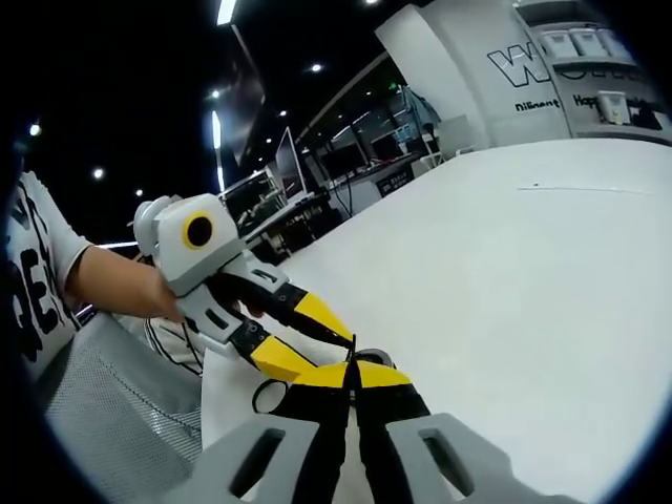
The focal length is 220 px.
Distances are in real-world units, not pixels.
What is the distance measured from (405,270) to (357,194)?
2.00m

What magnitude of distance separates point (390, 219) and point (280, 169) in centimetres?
63.4

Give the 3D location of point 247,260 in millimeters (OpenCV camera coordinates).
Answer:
(-88, 3, 185)

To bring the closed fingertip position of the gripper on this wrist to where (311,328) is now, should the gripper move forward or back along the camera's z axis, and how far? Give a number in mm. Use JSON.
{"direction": "forward", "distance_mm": 25}

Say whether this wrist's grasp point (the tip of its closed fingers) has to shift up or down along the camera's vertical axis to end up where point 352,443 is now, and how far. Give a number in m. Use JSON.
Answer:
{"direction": "down", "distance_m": 0.054}

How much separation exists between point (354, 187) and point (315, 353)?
2086mm

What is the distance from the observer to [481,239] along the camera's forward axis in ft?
0.76

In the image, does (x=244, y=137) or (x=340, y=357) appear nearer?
(x=340, y=357)

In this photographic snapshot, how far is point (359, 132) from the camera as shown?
12.144ft

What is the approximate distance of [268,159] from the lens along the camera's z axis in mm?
4790

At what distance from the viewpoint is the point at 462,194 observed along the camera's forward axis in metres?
0.40

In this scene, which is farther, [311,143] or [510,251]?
[311,143]

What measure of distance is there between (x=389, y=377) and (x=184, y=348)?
0.62 m

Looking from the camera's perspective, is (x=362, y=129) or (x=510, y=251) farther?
(x=362, y=129)

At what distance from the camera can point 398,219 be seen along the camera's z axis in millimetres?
441

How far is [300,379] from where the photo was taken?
0.266 ft

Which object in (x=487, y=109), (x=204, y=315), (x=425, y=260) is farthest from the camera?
(x=487, y=109)

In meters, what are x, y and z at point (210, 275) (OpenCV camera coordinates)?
(-0.114, 0.015, 0.163)

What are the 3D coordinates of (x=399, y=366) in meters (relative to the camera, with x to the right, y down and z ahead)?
(0.039, 0.080, 0.145)

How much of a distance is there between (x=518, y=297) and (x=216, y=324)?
0.23 meters

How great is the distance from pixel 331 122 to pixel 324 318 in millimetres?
4708

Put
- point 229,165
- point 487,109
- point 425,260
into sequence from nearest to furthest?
point 425,260, point 487,109, point 229,165

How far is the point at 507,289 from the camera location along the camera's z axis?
0.15 metres

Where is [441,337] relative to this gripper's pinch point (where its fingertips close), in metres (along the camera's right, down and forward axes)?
(0.068, -0.001, 0.024)

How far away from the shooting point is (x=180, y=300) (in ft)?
0.46

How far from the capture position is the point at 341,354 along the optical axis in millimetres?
185

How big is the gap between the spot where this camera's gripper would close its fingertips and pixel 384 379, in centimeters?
4.6
